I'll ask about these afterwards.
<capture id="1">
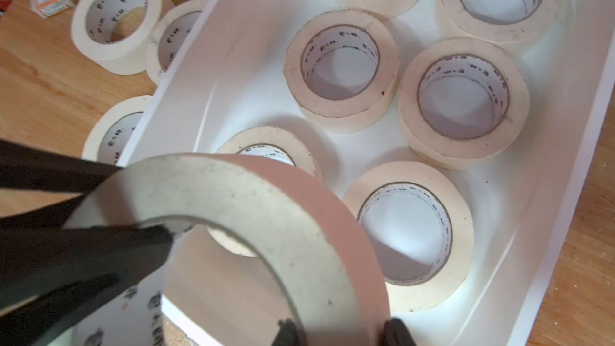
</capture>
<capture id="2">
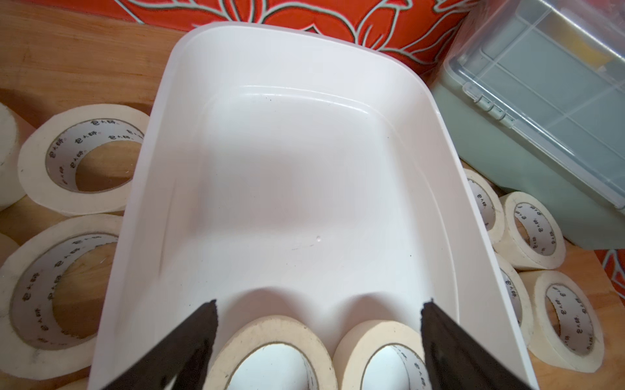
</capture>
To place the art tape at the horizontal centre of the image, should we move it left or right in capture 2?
left
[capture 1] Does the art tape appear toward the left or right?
right
